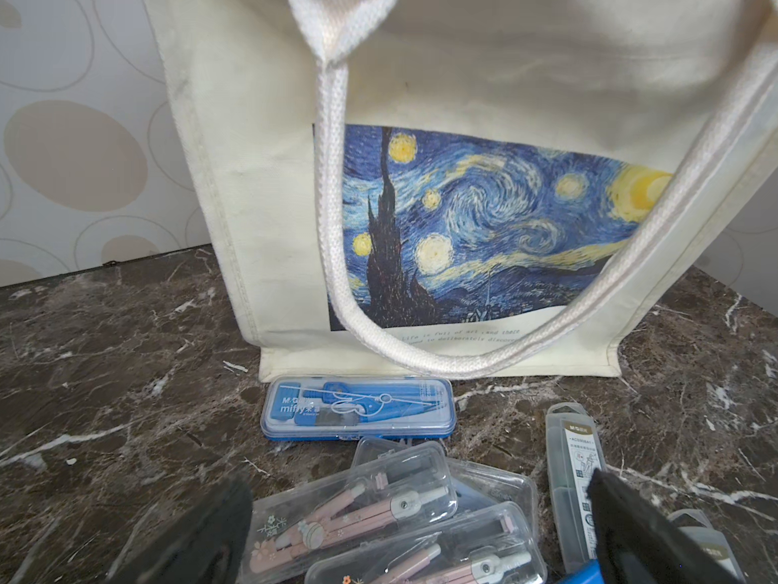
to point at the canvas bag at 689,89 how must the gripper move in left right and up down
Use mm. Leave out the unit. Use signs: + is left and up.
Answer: -123, +99
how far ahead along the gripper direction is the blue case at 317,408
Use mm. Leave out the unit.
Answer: 146
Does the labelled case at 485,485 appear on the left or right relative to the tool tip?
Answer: right
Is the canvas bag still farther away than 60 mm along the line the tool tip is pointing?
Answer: yep
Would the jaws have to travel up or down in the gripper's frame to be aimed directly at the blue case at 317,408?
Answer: down
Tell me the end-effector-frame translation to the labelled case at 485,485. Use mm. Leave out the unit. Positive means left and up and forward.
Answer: -49, -141, +105
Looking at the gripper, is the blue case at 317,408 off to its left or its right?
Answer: left
